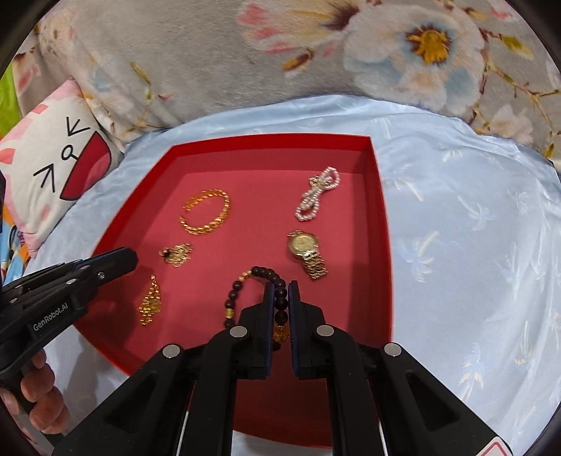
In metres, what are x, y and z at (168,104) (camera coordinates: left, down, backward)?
(0.223, -0.258, -0.327)

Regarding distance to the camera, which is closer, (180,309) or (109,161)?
(180,309)

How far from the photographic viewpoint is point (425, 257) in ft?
0.498

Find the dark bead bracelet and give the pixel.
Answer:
(259,277)

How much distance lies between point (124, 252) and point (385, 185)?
245 millimetres

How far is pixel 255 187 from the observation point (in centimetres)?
23.1

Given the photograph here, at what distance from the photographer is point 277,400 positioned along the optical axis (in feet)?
0.363

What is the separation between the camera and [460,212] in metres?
0.164

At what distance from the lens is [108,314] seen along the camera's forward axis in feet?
0.517

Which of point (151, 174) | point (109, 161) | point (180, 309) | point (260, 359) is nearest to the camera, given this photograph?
point (260, 359)

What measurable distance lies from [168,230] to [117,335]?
4.93 inches

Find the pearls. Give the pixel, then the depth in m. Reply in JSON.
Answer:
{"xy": [317, 195], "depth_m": 0.196}

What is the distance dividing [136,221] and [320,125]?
245 millimetres

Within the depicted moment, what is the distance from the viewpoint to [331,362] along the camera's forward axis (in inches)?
2.55

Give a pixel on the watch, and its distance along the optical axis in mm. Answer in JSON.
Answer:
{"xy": [308, 254], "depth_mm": 157}

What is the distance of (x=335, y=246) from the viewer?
0.573ft

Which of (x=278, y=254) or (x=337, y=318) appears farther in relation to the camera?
(x=278, y=254)

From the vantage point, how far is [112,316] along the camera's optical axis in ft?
0.514

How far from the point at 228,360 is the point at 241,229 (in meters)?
0.145

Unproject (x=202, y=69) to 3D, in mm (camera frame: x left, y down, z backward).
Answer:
(131, -275, -263)
